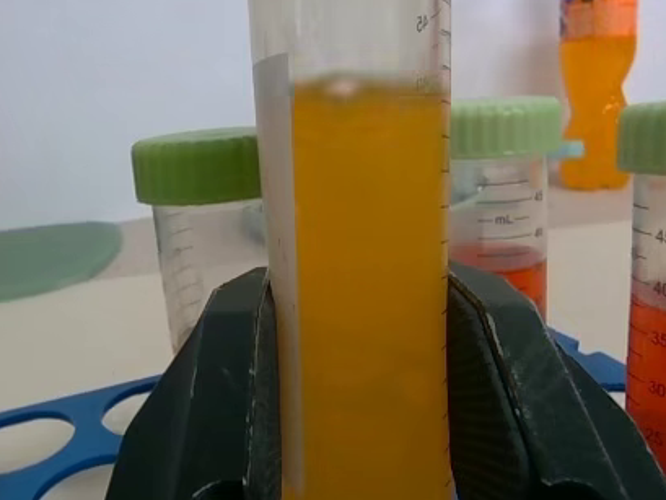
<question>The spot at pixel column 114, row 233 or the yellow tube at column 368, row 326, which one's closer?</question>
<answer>yellow tube at column 368, row 326</answer>
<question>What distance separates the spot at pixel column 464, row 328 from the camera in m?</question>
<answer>0.08</answer>
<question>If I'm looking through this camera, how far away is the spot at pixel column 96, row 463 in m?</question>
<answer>0.15</answer>
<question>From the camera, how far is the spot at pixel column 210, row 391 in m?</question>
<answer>0.07</answer>
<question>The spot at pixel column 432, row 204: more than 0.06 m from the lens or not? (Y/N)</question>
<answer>Y.</answer>
